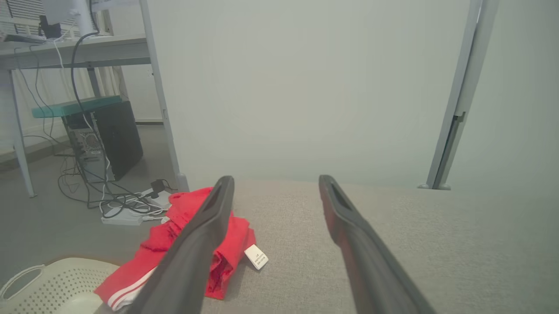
From the viewpoint of this photo, the spot at [131, 25] is 2.47m away.
Compared with the spot at [87, 237], the dark computer tower at pixel [109, 140] is farther from the lens by 0.45m.
The spot at [110, 200] sits 1.14m from the camera.
Of the spot at [291, 52] and the spot at [250, 191], the one sitting further away is the spot at [291, 52].
